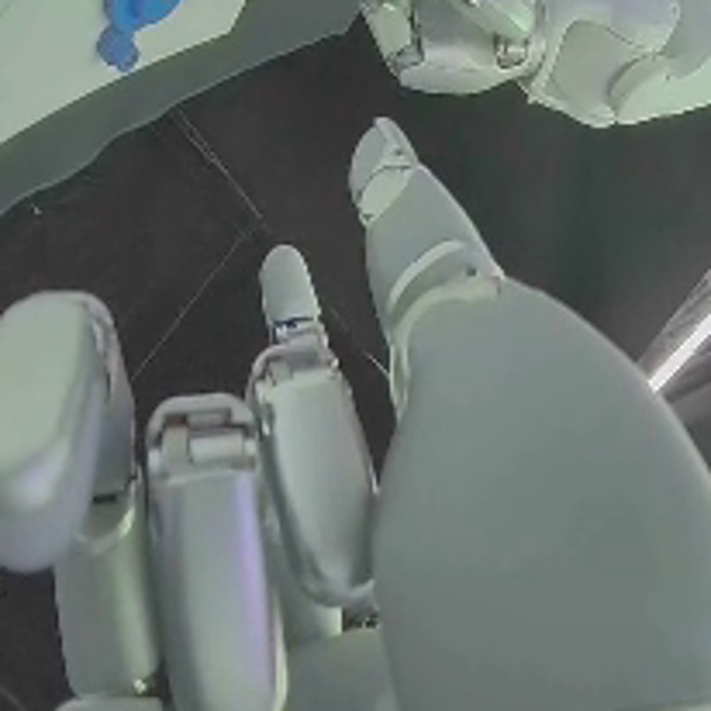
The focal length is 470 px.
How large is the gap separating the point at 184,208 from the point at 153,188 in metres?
0.073

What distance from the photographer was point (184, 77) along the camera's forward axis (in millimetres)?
390

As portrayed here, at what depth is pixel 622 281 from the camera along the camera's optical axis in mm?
1107

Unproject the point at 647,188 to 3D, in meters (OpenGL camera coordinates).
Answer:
(0.733, 0.345, -0.997)

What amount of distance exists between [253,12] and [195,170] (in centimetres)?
55.8

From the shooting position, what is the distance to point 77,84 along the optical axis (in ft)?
0.823

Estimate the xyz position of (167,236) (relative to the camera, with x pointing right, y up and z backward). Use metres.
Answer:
(-0.367, 0.181, -0.857)

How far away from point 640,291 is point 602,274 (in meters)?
0.146

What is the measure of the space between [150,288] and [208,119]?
1.005 ft

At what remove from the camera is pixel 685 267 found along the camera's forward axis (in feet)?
3.593

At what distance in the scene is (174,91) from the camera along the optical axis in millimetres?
395

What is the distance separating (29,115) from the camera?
226mm

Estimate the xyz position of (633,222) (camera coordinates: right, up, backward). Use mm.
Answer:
(710, 278, -1037)

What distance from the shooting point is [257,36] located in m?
0.462

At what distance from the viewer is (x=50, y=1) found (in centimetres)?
17.7

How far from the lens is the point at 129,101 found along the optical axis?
13.16 inches
